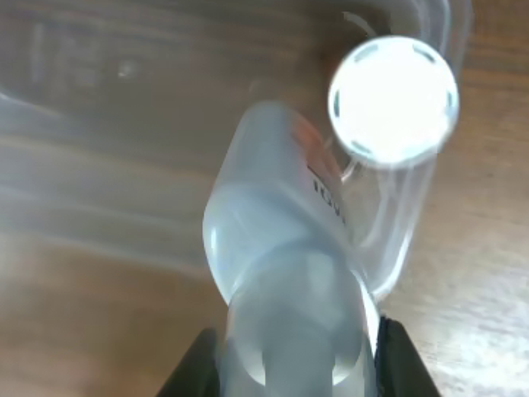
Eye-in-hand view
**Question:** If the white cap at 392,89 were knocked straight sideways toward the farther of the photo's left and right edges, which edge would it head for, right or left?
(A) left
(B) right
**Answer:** A

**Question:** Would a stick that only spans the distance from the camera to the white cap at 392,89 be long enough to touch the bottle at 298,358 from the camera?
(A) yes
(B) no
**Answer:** A

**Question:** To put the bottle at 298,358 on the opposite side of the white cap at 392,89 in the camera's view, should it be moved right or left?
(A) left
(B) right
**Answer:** B

